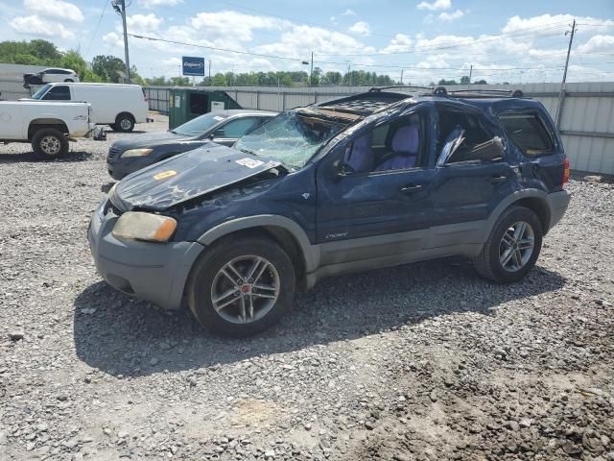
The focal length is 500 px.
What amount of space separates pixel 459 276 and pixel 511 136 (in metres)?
1.48

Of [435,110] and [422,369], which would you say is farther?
[435,110]

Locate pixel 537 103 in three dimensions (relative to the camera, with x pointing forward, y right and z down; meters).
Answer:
(5.16, 2.40, -1.32)

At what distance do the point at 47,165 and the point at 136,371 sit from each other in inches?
383

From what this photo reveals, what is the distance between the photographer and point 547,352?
3693mm

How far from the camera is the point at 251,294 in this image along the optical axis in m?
3.63

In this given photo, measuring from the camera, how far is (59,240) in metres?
5.76

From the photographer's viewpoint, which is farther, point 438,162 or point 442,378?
point 438,162

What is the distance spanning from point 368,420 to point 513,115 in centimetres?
349

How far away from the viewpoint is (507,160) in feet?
15.5

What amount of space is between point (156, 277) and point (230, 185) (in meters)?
0.82

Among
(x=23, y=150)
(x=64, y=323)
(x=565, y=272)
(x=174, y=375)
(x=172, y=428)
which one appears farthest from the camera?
(x=23, y=150)

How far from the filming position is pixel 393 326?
13.1ft

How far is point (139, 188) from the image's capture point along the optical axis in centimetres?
384

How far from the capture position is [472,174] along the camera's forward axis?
4.48 m

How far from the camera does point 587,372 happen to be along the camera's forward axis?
347cm

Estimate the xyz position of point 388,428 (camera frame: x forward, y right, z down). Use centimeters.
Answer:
(279, 46, 112)

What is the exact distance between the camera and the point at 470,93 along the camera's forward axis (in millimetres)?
5238

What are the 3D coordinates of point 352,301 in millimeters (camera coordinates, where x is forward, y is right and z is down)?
(4410, 406, 628)

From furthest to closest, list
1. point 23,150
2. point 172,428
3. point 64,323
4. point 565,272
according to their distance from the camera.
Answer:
point 23,150 > point 565,272 > point 64,323 > point 172,428

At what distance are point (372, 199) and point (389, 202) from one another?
178mm

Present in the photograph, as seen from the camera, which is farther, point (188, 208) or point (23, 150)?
point (23, 150)

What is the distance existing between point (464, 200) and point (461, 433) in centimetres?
228
